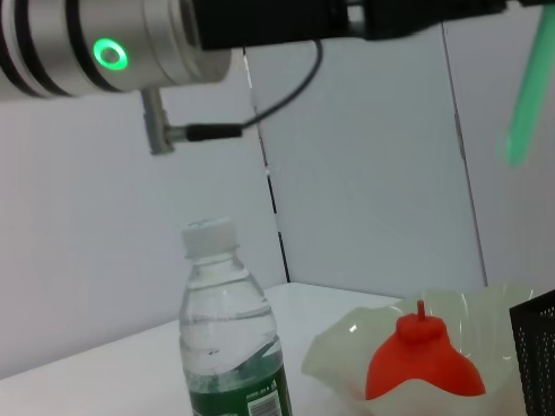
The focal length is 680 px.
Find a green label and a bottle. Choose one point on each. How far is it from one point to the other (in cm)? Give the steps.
Green label: at (257, 408), depth: about 40.7 cm
Bottle: at (232, 355), depth: about 40.6 cm
Offset in the image plane: about 3.5 cm
Depth offset = 40.7 - 40.6 = 0.1 cm
Total distance = sqrt(offset in the image plane^2 + depth offset^2) = sqrt(3.5^2 + 0.1^2) = 3.5 cm
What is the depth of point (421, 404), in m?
0.429
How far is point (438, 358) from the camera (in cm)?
47.6
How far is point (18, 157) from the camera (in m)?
0.833
